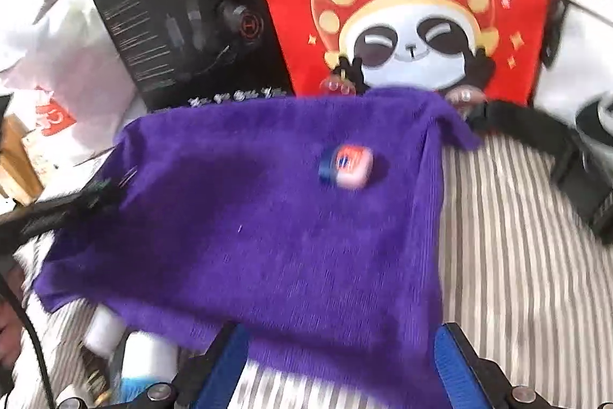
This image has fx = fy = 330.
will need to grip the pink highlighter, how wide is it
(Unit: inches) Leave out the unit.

1.5

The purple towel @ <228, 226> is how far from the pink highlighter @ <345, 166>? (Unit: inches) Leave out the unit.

3.9

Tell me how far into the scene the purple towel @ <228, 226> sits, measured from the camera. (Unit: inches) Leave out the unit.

9.6

